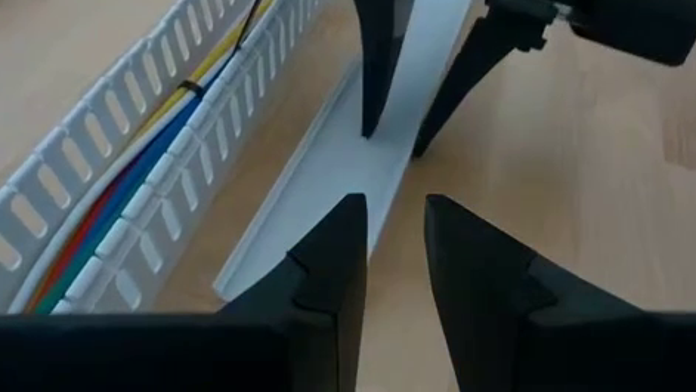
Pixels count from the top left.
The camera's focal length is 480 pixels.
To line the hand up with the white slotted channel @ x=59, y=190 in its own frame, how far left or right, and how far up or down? In the gripper frame, pointing the fingers straight at the white slotted channel @ x=59, y=190 calls for a shift of 12.7 centimeters left and 2.8 centimeters down.
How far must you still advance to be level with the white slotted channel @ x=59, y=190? Close to 7.0 centimeters.
